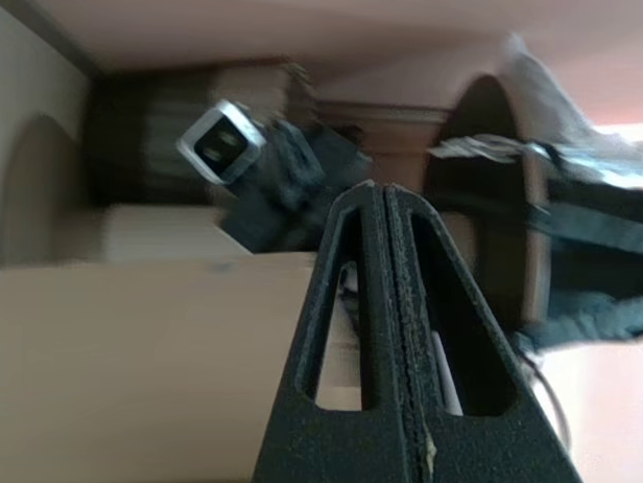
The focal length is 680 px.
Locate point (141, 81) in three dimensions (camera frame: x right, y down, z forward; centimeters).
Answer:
(-29.6, -26.4, 111.2)

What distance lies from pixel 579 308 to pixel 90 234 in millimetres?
696

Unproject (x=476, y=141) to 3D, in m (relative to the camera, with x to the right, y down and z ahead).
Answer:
(0.194, -0.125, 0.849)

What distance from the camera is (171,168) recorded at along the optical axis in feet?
3.504

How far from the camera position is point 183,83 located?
1.090 metres

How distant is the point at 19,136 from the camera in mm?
876

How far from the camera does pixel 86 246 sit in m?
0.993

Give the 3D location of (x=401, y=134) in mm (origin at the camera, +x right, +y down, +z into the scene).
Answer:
(166, -224, 1416)

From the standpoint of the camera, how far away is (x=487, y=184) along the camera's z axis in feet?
2.924

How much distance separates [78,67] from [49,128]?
14.5 cm

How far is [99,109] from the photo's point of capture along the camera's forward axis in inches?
43.59

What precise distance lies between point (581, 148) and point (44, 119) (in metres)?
0.747

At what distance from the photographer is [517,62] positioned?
980 millimetres

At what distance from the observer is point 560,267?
0.871m

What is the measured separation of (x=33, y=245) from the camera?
930 mm
